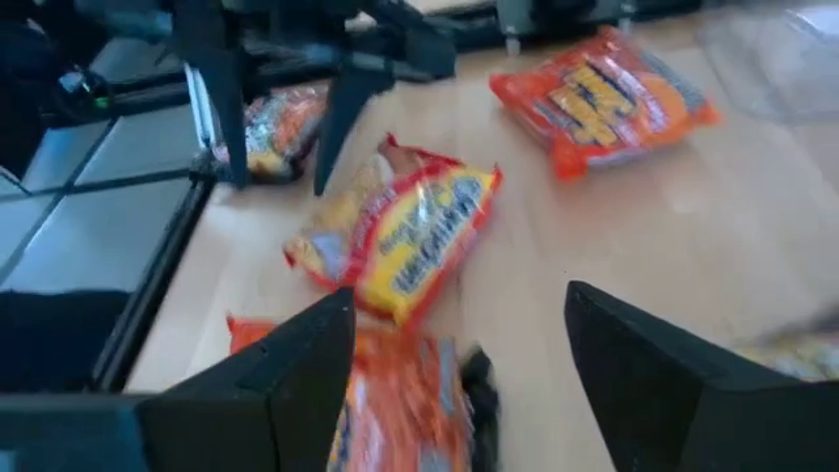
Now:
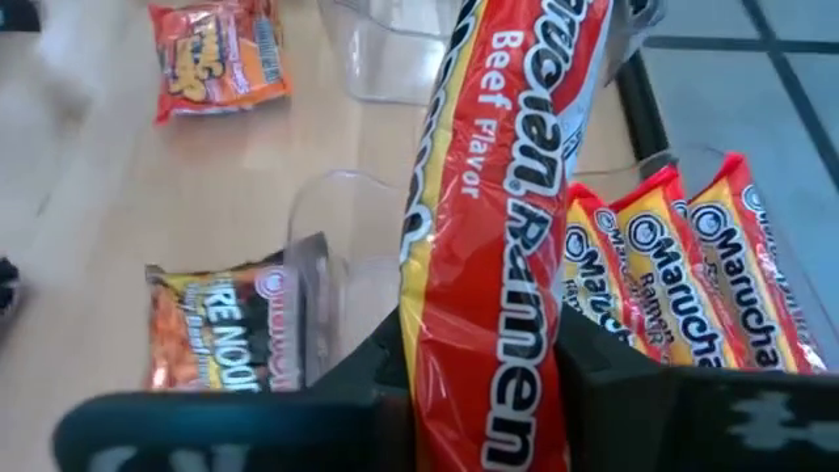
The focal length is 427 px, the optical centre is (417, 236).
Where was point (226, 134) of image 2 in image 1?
[626, 182]
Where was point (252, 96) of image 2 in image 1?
[669, 130]
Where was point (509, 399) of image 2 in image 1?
moved
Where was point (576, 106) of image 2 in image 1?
moved
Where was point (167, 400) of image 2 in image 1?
on the gripper
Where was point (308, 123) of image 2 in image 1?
[720, 155]
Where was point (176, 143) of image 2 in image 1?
[574, 201]
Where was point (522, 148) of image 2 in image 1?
out of view
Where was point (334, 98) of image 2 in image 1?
[733, 125]
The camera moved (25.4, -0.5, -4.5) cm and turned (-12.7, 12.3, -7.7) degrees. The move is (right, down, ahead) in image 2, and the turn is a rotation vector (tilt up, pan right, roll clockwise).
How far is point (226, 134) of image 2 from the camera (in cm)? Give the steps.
In image 1: (626, 182)
Lens distortion: small
Corrected for the turn = (626, 182) rotated by (12.7, -12.3, 7.7) degrees = (540, 112)
Shift in x = 540 - 226 = 314 px
Pixels from centre = 540 - 417 = 123 px
Depth = (focal length * move right - pixels from centre * move ahead) / shift = (427 * 25.4 - 123 * (-4.5)) / 314 = (10845.8 - (-553.5)) / 314 = 11399.3 / 314 = 36.3 cm
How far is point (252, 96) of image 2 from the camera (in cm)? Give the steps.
In image 1: (669, 130)
Lens distortion: small
Corrected for the turn = (669, 130) rotated by (12.7, -12.3, 7.7) degrees = (588, 68)
Shift in x = 588 - 252 = 336 px
Pixels from centre = 588 - 417 = 171 px
Depth = (focal length * move right - pixels from centre * move ahead) / shift = (427 * 25.4 - 171 * (-4.5)) / 336 = (10845.8 - (-769.5)) / 336 = 11615.3 / 336 = 34.6 cm
